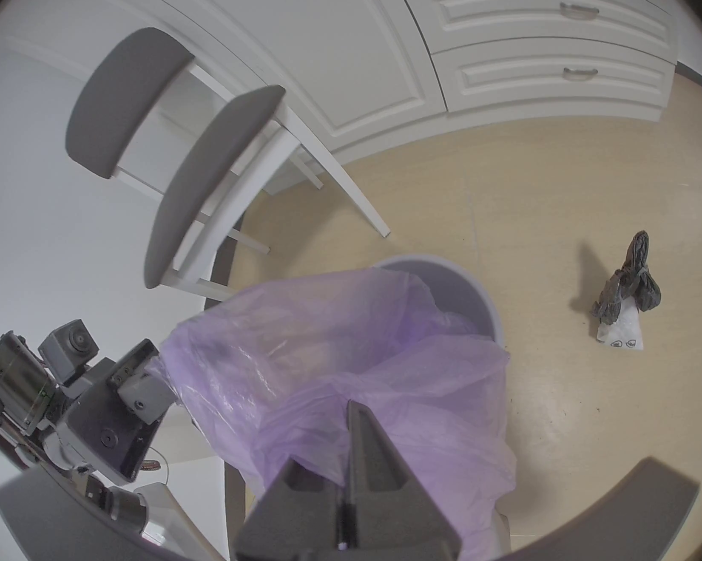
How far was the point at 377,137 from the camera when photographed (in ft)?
2.123

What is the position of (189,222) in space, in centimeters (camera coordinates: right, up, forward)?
(-23.2, 8.7, 26.6)

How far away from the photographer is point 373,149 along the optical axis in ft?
2.286

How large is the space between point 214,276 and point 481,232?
102.3 cm

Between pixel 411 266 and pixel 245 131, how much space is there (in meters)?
0.283

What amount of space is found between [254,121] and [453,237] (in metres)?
0.465

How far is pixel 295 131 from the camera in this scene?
29.6 centimetres

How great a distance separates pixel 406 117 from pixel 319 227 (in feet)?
1.440

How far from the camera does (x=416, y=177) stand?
60.4cm

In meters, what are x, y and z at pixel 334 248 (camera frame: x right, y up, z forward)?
(-0.049, 0.098, 0.673)

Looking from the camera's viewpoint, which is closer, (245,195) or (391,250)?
(245,195)

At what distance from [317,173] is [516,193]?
684 millimetres

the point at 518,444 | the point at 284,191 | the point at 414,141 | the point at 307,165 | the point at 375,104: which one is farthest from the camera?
the point at 284,191

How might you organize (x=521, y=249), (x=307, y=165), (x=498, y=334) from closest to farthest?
(x=498, y=334)
(x=521, y=249)
(x=307, y=165)

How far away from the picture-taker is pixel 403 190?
2.003ft

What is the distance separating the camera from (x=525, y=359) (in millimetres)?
351

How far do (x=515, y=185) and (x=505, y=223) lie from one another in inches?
4.51

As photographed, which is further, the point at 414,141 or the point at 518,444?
the point at 414,141

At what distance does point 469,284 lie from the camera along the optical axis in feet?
0.777

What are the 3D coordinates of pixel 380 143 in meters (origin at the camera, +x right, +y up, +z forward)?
(0.102, 0.458, 0.668)

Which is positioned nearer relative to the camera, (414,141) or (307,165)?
(414,141)

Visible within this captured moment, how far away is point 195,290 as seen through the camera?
1.172 ft

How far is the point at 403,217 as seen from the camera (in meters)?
0.586
